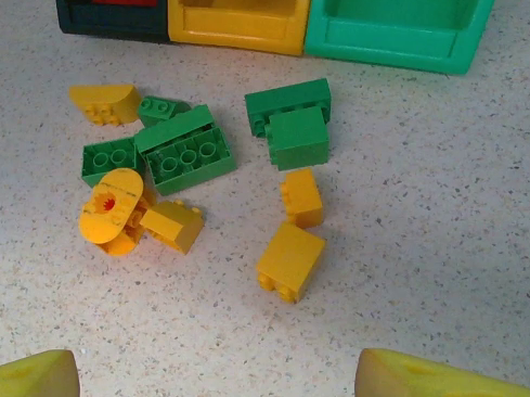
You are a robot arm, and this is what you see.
Tool tip moves 5 inches along its heading. Still short of the loose legos at pixel (x=186, y=151) afterwards? yes
how much to nudge the hand left or right for the loose legos at pixel (x=186, y=151)
I need it in inches. left 0.8 inches
